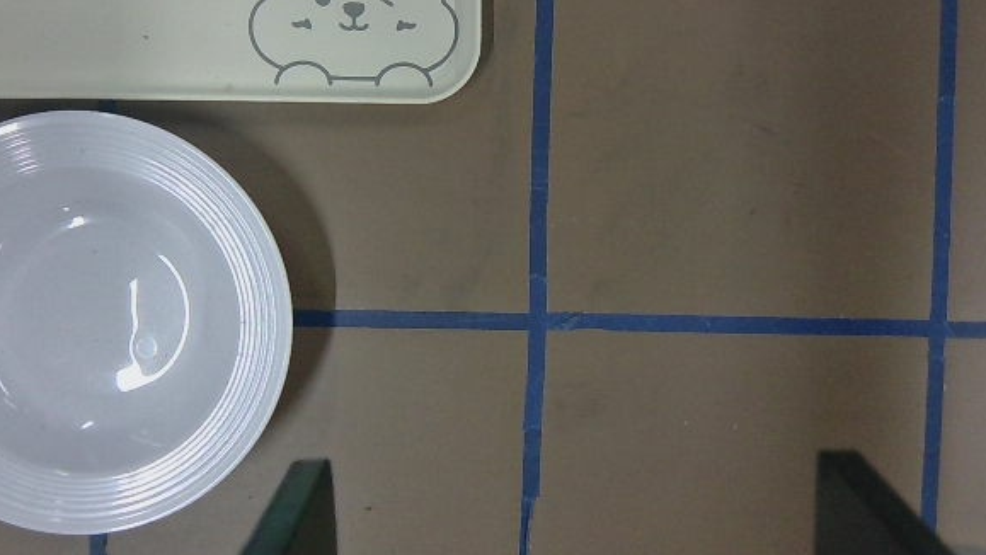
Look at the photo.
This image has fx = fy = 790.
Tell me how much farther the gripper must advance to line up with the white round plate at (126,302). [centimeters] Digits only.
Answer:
28
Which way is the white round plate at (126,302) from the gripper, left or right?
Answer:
left
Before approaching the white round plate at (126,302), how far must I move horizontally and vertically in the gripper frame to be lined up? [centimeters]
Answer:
left: 23 / down: 4
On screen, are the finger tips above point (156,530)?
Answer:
yes
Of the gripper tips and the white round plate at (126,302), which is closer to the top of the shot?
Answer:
the white round plate at (126,302)
